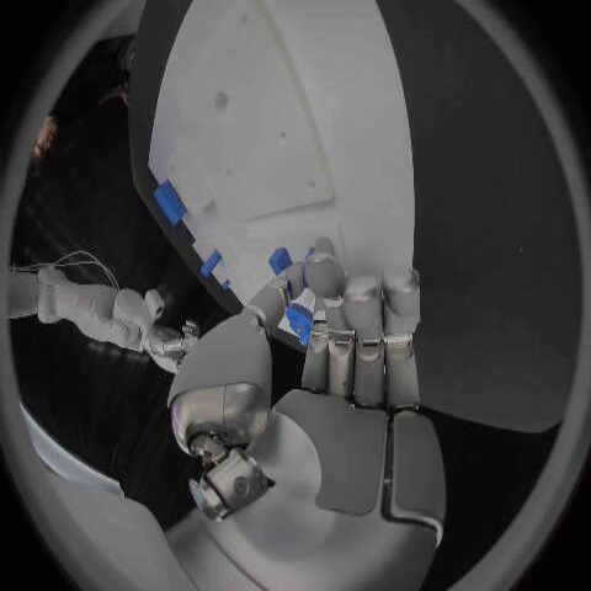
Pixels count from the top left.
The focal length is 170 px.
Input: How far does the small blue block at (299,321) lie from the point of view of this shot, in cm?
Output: The depth is 23.7 cm.
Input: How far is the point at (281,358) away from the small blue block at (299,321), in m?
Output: They're about 0.538 m apart.
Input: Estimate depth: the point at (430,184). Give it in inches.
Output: About 2.7 in.
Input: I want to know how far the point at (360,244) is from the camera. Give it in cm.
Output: The depth is 12.1 cm.
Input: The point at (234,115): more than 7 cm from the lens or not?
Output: yes
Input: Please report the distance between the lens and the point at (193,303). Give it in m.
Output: Approximately 1.196 m.
